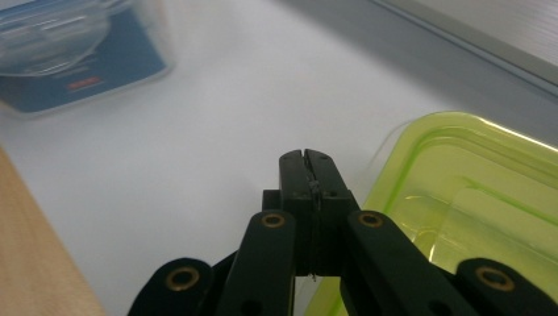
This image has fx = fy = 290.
Camera-wise, the point at (x=327, y=149) or the point at (x=434, y=250), which is closer?
the point at (x=434, y=250)
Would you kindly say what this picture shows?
A black gripper is held over a white surface, with a translucent green plastic container on the right and a clear and blue container at the top left.
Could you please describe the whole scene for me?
A black gripper with brass-coloured fittings reaches in from the bottom, its two fingers close together above a white surface. A translucent green plastic container is at the lower right, and part of a clear and blue container is at the upper left. A light wood-coloured area fills the lower left corner, and a pale grey edge runs across the upper right.
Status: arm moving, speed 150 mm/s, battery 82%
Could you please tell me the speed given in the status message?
150 mm/s
what depth is the green box @ (x=474, y=198) at
0.139 m
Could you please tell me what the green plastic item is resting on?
A white surface
